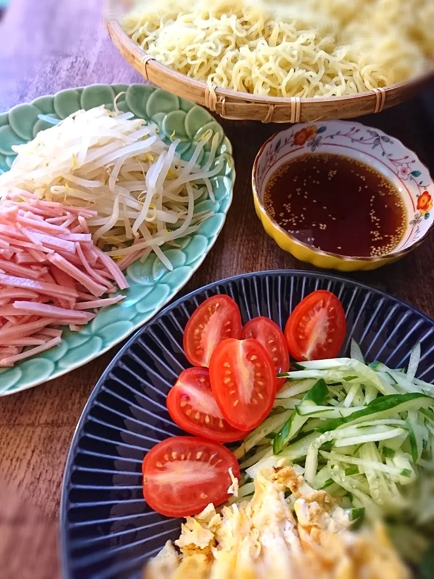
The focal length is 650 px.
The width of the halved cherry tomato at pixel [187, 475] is 0.030 m.
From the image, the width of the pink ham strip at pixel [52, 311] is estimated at 0.005 m.
